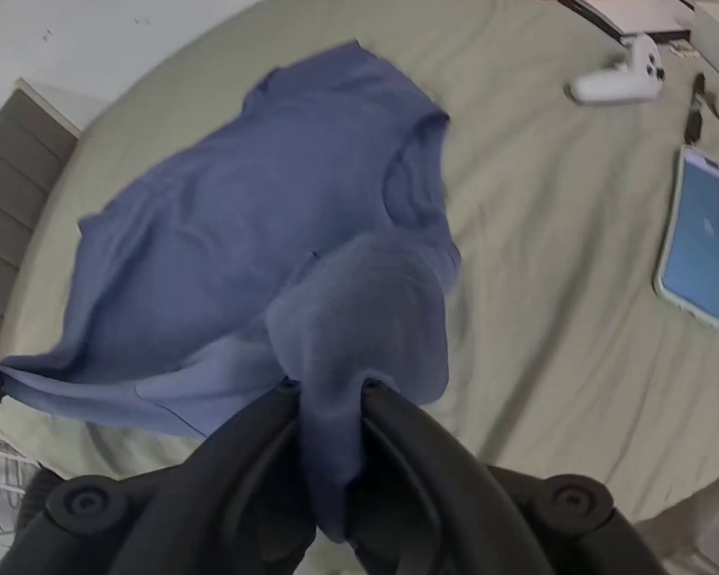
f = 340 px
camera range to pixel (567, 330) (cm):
21.1
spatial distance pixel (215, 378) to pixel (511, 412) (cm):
23.7
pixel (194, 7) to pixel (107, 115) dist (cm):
49.1
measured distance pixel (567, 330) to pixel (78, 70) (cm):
149.3
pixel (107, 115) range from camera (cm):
83.2
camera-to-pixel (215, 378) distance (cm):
27.4
